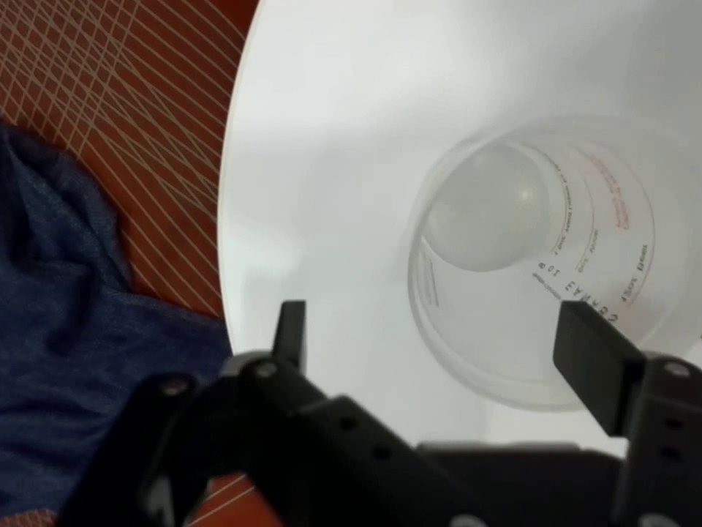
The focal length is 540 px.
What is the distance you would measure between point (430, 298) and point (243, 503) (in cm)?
48.0

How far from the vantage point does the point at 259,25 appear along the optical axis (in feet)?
0.812

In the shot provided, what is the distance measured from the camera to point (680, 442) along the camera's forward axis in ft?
0.297

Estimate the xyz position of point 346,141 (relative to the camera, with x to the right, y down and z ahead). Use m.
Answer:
(-0.003, -0.059, 0.262)

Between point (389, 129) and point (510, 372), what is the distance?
0.473 feet

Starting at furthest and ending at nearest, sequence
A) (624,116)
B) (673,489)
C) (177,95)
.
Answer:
1. (177,95)
2. (624,116)
3. (673,489)

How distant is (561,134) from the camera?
0.845 ft

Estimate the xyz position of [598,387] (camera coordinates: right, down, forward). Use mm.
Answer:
(64, 32, 141)

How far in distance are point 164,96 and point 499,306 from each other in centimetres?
38.8

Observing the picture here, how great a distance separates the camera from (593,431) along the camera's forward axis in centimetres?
29.9

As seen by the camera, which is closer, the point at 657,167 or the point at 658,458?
the point at 658,458

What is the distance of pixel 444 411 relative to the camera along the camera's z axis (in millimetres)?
299

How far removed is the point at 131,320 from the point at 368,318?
360 mm

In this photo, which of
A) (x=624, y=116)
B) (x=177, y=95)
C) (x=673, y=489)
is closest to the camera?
(x=673, y=489)

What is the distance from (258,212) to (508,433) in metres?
0.183

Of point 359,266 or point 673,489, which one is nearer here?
point 673,489

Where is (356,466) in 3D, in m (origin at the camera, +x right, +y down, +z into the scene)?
(0.001, 0.031, 0.082)

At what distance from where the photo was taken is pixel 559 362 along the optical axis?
0.540ft

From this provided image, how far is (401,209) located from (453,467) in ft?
0.628

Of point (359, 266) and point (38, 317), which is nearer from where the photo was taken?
point (359, 266)

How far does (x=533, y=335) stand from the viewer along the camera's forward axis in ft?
0.936

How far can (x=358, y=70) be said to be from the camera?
252 mm

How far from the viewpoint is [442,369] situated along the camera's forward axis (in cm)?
29.2
